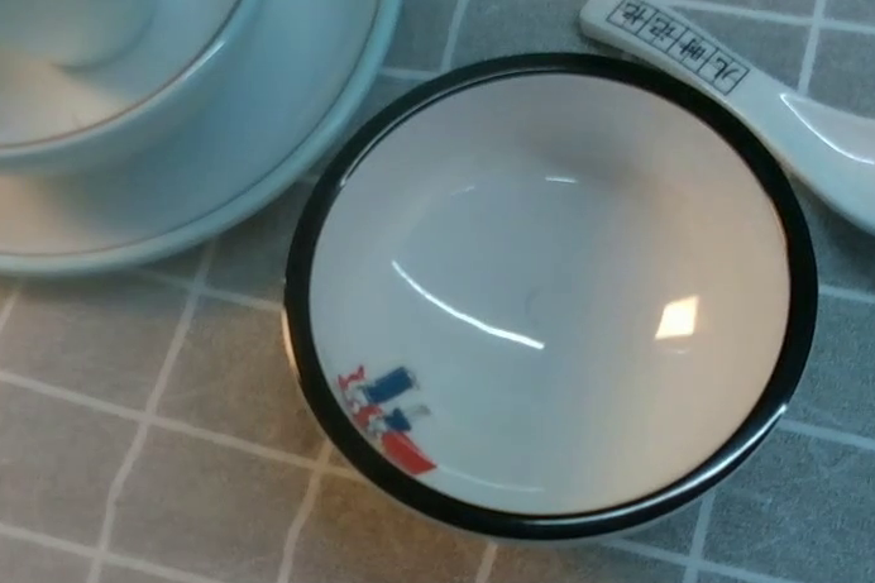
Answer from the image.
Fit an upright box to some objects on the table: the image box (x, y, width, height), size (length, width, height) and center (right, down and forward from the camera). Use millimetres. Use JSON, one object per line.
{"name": "white bowl with black rim", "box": [286, 54, 531, 487], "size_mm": [109, 109, 53], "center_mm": [25, 9, 273]}

